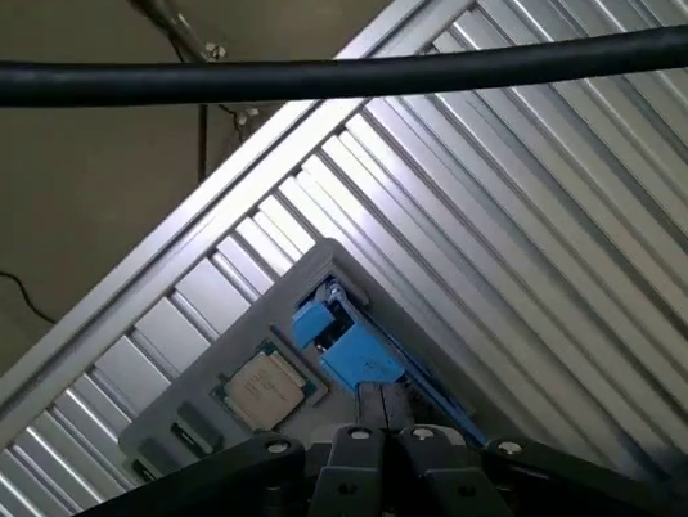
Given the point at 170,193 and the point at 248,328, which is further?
the point at 170,193

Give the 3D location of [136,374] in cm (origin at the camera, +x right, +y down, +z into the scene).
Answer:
(-14.4, 8.1, 34.9)

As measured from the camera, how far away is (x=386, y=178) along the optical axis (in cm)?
34.3

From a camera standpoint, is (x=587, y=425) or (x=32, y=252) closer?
(x=587, y=425)

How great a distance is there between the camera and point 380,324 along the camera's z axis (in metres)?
0.34

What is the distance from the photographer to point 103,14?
1188mm

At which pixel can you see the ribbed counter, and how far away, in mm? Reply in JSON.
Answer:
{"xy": [572, 201], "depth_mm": 344}

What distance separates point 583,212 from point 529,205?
0.122ft

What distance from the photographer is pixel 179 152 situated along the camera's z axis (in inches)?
46.46

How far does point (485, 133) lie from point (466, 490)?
0.29m

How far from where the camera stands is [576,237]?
345mm

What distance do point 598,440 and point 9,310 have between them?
1296 millimetres

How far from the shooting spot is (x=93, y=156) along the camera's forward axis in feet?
3.90

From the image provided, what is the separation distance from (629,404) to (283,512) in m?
0.33

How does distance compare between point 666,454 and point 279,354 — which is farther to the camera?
point 666,454

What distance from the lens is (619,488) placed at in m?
0.09

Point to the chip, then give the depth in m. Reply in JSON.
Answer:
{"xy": [266, 389], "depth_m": 0.327}

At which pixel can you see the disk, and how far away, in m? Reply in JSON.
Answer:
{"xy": [346, 346], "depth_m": 0.184}

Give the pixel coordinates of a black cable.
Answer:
(344, 72)

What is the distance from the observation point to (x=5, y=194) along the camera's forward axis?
1.20 m

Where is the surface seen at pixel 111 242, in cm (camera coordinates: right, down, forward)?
(-54.9, -3.8, 118.6)
